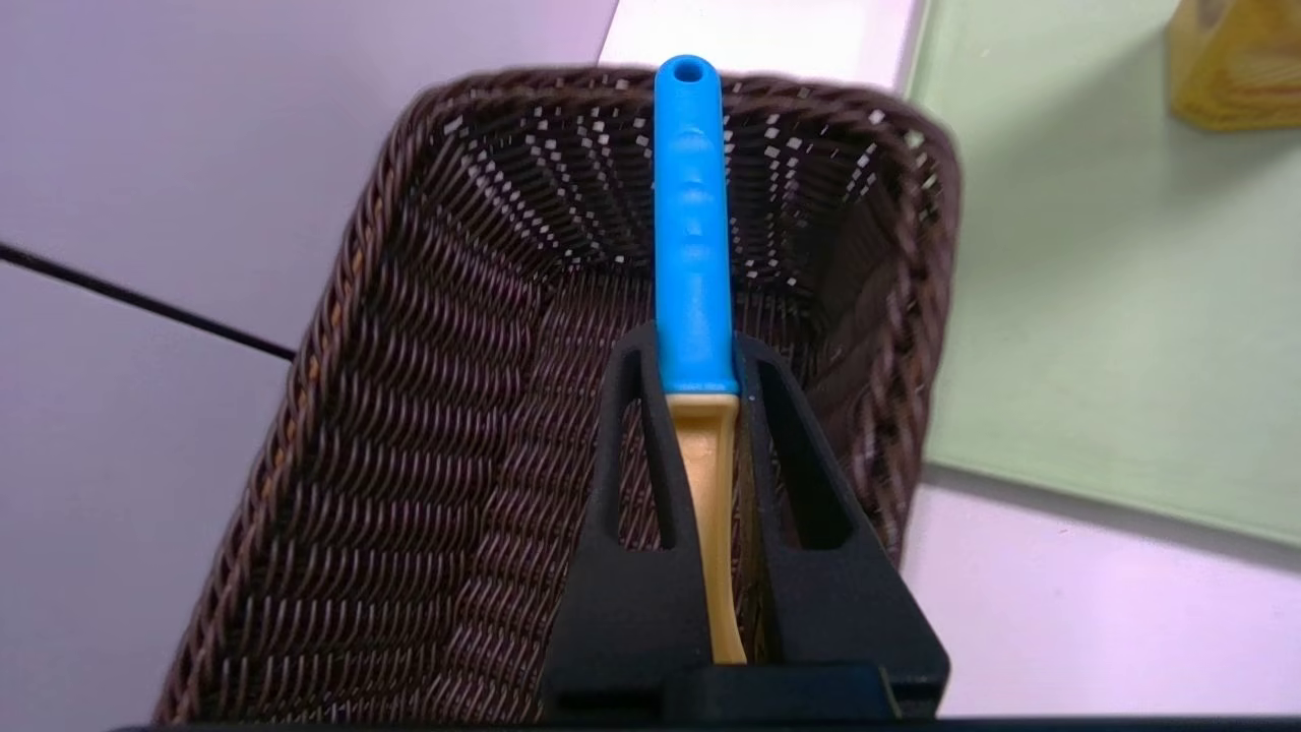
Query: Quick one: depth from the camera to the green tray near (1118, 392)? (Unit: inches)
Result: 9.2 inches.
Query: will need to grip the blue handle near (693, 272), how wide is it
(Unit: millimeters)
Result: 14 millimeters.
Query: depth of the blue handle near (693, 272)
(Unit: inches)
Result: 4.8 inches.
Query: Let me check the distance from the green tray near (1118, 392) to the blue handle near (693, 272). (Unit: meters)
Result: 0.197 meters.
